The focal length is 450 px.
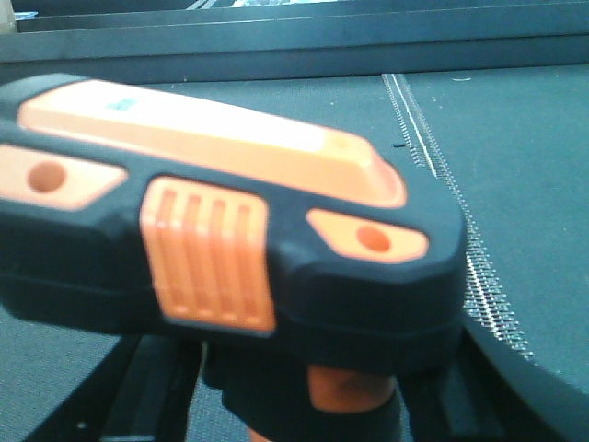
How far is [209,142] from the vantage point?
0.075m

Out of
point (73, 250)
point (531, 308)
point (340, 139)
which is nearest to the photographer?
point (73, 250)

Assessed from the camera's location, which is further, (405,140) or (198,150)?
(405,140)

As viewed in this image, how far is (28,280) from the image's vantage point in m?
0.068

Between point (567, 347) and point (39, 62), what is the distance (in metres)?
0.709

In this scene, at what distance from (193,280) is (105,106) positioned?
0.118 ft

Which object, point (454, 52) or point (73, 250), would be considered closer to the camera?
point (73, 250)

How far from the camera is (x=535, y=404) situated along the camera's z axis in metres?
0.067

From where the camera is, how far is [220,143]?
0.076 metres

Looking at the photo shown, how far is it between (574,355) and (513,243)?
96 millimetres

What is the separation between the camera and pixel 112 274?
68mm

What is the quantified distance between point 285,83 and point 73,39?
29.9cm

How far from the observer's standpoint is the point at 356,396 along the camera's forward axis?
9.3 cm

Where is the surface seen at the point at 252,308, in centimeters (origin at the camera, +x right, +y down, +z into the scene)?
(-0.7, 1.6, 7.1)

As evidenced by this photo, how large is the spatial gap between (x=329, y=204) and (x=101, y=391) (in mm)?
51

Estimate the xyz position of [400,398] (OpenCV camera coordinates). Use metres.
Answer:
(0.023, 0.042, 0.100)

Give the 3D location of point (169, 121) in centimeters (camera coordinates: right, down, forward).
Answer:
(-2.1, -1.5, 7.9)

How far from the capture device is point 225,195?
0.070 m

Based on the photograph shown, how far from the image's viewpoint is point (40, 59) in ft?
2.138

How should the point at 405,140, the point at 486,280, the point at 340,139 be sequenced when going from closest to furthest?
1. the point at 340,139
2. the point at 486,280
3. the point at 405,140

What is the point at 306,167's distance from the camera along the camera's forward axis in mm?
76

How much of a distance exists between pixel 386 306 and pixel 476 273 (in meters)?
0.270

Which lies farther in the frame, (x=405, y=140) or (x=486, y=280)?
(x=405, y=140)
